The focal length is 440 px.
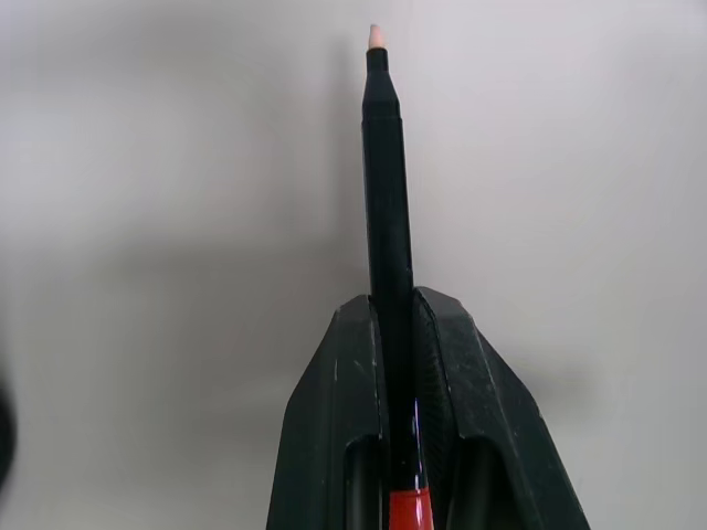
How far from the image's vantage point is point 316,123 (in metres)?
0.125

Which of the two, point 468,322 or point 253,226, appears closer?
point 468,322

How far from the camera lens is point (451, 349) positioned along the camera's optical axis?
0.230ft

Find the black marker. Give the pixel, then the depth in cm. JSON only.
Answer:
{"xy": [386, 198], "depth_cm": 9.2}

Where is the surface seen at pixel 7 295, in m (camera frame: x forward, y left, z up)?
(0.122, 0.098, -0.008)

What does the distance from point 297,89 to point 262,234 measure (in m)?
0.044

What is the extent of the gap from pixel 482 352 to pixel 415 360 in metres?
0.016

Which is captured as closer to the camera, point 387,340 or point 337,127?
point 387,340

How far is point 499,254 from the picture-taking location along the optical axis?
0.388 feet

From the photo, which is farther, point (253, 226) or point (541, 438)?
point (253, 226)

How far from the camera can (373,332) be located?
7.6 centimetres

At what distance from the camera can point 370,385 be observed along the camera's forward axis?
6.5cm

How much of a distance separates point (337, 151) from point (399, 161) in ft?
0.116

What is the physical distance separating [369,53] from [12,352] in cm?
12.5

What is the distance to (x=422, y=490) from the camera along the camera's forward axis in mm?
84

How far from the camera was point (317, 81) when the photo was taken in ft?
0.416

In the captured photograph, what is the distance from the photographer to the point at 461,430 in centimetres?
5.8

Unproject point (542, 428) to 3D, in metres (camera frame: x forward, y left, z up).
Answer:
(0.061, -0.027, -0.023)
